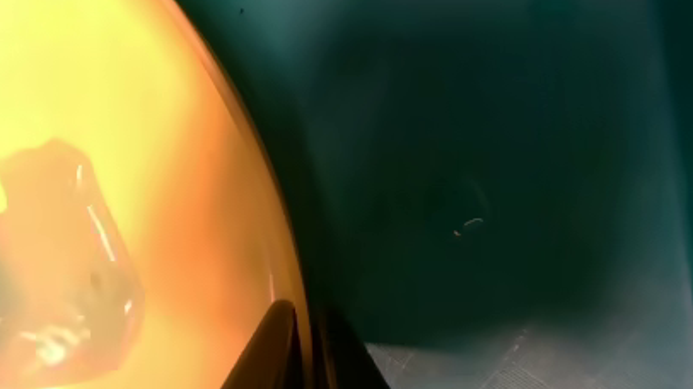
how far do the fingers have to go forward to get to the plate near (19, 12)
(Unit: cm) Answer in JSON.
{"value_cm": 2.8}
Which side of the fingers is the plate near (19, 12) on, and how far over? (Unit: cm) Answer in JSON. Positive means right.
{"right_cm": -5.2}
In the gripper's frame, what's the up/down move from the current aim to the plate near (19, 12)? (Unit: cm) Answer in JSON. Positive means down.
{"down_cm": -4.9}
